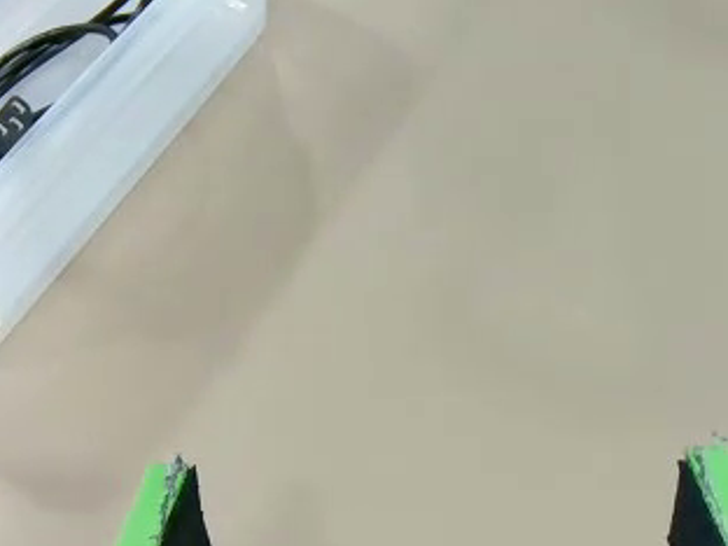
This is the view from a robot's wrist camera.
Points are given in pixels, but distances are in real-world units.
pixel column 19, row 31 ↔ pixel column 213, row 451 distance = 12.4 in.
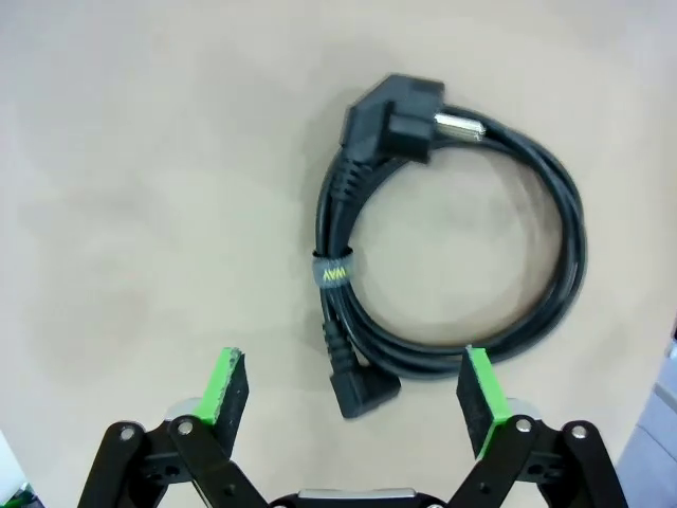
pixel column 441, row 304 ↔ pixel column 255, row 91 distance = 5.7 in.
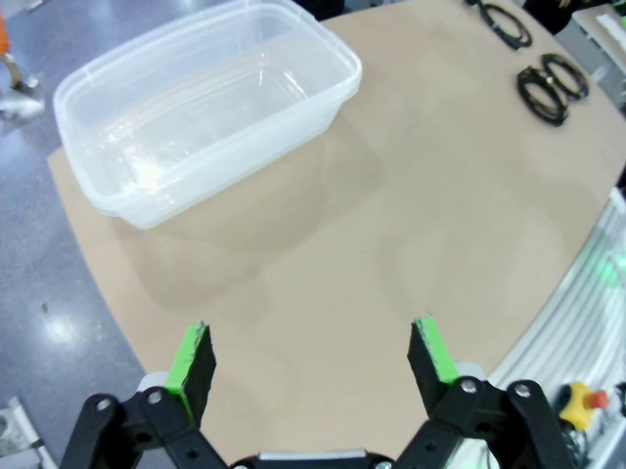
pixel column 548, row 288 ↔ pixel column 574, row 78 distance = 24.4 in.
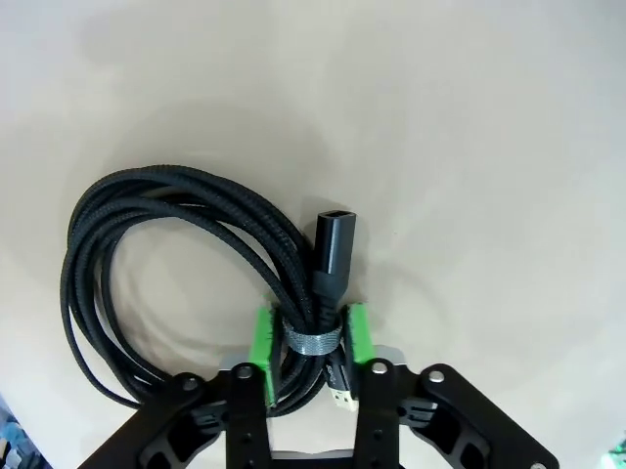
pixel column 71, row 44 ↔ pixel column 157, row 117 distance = 2.3 in.
